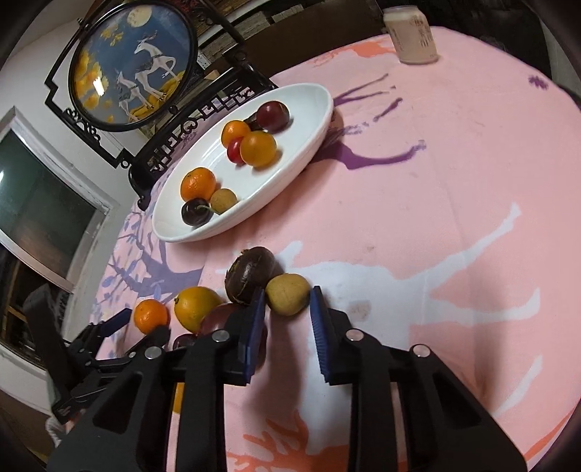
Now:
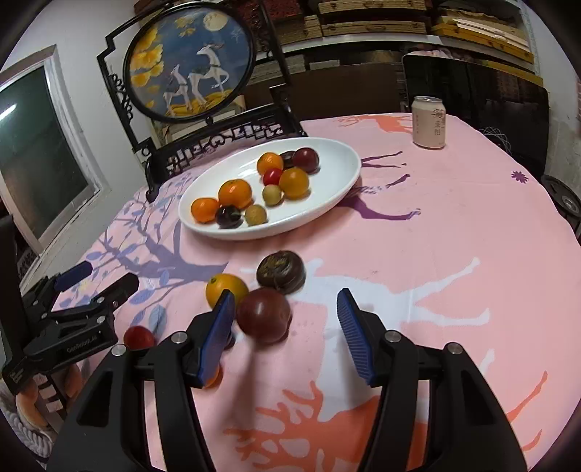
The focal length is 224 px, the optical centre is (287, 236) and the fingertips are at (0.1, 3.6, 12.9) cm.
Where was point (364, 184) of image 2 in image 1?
[346, 125]
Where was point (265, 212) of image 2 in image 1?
[234, 195]
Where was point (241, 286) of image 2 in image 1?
[209, 298]
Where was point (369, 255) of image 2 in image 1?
[361, 224]
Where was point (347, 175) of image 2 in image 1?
[318, 120]
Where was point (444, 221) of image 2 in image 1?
[461, 152]
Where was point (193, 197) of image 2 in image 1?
[166, 200]
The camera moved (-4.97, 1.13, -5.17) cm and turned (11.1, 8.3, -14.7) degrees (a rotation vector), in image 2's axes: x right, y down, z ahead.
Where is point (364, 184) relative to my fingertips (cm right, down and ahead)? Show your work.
In image 1: (346, 125)
Lens distortion: too large to triangulate
Estimated depth: about 27.3 cm
Right of the camera: about 9.9 cm
Down from the camera: about -6.7 cm
From the fingertips = (right, down, depth) - fingertips = (9.9, -6.7, 27.3) - (0.1, 3.6, 12.9) = (9.8, -10.3, 14.4) cm
Between the fingers? no
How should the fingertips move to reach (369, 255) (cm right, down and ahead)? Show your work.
In image 1: (361, 224)
Lens distortion: small
Without the rotation = (361, 224) rotated by (-11.1, -8.3, 14.7) degrees = (323, 282)
Disparity in x = 323 - 369 = -46 px
Pixels from centre = 323 - 287 = 36 px
Depth = (focal length * move right - pixels from centre * move ahead) / disparity = (224 * (-4.97) - 36 * (-5.17)) / (-46) = (-1113.28 - (-186.12)) / (-46) = -927.16 / (-46) = 20.2 cm
Right of the camera: about 7.7 cm
Down from the camera: about 1.7 cm
From the fingertips = (right, down, depth) - fingertips = (7.7, 1.7, 20.2) - (0.1, 3.6, 12.9) = (7.6, -1.9, 7.3) cm
Between the fingers? no
